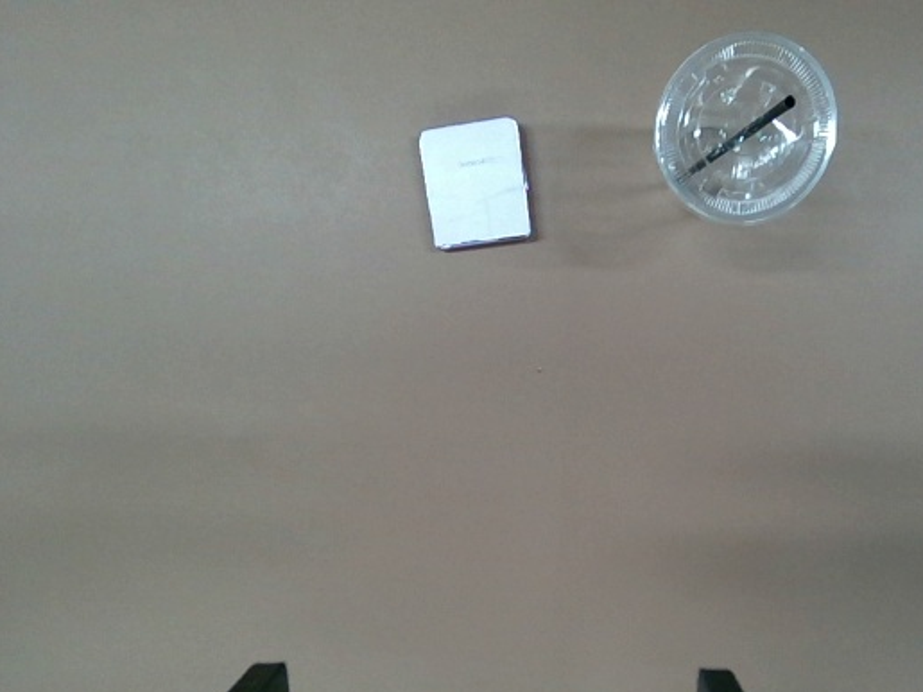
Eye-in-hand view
Prompt: Reading the scene left to right like a line of text, which comes first, the cup or the phone?
[A] the phone
[B] the cup
Response: A

Prompt: If I crop a thin strip at a time from the left side, which of the cup or the phone stays in the picture longer?
[A] the cup
[B] the phone
Response: A

